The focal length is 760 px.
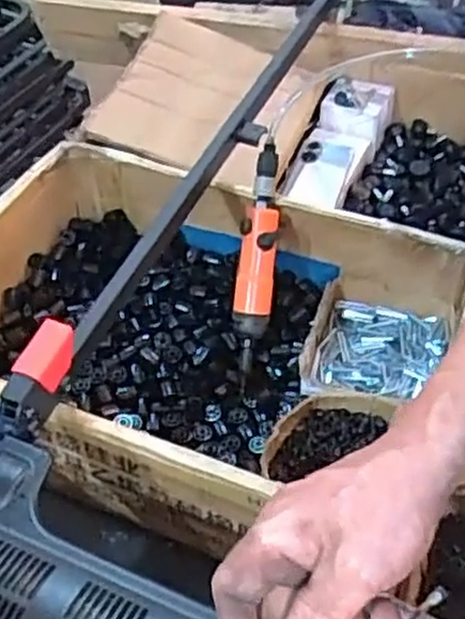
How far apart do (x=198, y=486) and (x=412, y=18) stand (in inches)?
29.55

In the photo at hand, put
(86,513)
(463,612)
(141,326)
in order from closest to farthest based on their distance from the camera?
(463,612)
(86,513)
(141,326)

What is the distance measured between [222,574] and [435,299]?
51.5cm

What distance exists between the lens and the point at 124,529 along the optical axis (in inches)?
31.82

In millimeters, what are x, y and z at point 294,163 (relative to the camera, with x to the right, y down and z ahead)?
(83, -196, 1021)

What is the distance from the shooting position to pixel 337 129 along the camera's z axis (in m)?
1.065

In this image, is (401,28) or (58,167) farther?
(401,28)

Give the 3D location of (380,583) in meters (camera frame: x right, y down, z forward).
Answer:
(0.074, 0.138, 0.385)

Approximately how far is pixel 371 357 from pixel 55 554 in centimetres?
45.8

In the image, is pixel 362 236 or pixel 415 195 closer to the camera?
pixel 362 236

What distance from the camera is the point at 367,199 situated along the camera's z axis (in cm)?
100.6

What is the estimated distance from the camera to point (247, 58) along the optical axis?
1.114 m

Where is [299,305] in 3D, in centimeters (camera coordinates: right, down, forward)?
(7.8, -0.5, 88.4)

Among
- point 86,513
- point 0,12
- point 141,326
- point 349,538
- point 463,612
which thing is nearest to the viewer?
point 349,538

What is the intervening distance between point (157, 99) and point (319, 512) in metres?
0.780

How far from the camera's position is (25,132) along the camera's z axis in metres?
1.763

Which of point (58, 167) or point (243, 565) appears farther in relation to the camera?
point (58, 167)

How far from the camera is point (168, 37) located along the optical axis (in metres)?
1.100

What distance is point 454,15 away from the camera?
104.5cm

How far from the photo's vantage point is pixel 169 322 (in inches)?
35.09

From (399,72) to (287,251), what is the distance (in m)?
0.344

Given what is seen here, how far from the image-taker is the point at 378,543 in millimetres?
384

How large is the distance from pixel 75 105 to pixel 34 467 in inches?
54.99
